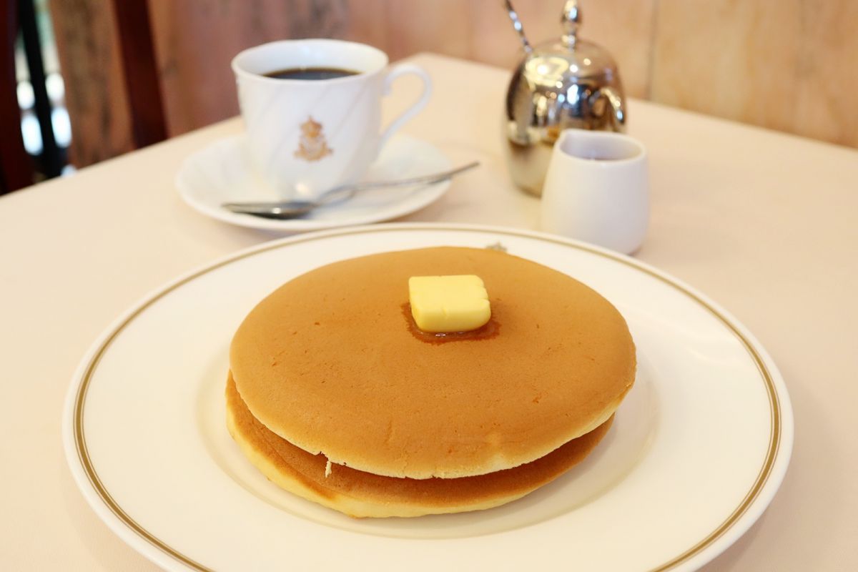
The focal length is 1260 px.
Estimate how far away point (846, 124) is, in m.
0.704
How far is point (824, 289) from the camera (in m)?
0.569
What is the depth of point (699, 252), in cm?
60.0
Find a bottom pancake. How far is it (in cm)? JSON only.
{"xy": [381, 487], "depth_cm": 43.8}
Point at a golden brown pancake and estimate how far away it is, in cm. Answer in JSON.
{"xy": [422, 384], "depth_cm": 44.9}
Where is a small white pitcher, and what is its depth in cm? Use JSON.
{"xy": [597, 189], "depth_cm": 57.9}
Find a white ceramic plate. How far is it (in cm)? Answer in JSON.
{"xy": [366, 206], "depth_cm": 63.2}
